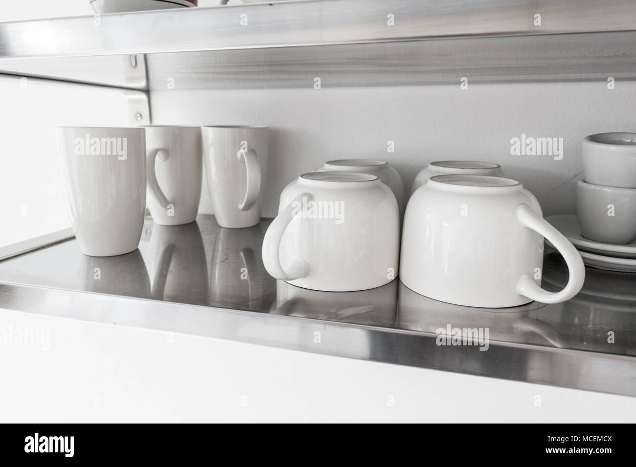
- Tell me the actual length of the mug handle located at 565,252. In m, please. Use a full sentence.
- Physically, the mug handle located at 565,252 is about 0.071 m in length.
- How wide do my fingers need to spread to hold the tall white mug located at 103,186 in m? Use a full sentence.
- A gripper closing on the tall white mug located at 103,186 needs an opening of about 0.074 m.
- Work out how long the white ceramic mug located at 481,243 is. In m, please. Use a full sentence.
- From one end to the other, the white ceramic mug located at 481,243 is roughly 0.141 m.
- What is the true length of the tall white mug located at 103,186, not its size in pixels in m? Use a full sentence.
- The longest visible dimension of the tall white mug located at 103,186 is 0.118 m.
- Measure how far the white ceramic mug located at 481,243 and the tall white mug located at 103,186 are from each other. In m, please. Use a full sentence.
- The Euclidean distance from the white ceramic mug located at 481,243 to the tall white mug located at 103,186 measures 0.336 m.
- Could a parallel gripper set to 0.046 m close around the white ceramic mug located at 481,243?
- no
